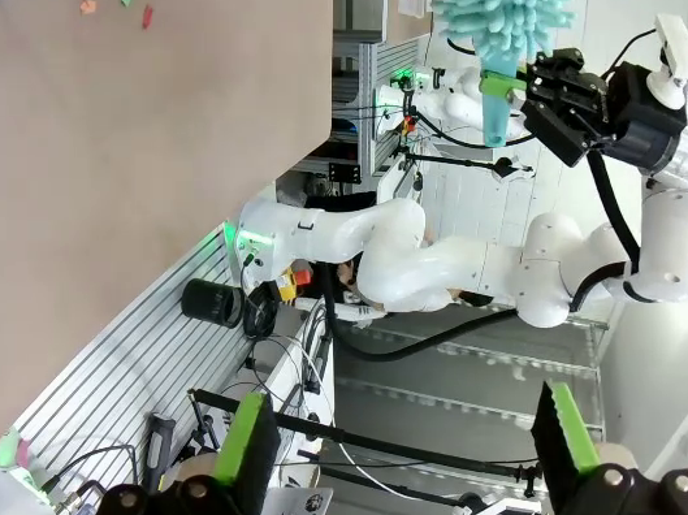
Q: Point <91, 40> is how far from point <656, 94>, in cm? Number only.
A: 51.2
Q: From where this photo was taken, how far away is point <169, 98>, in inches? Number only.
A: 21.6
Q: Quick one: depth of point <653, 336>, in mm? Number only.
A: 2690
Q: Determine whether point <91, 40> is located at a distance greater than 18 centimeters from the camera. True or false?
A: True.
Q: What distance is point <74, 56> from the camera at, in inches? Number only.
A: 15.1
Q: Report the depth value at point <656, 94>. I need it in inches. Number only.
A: 11.0
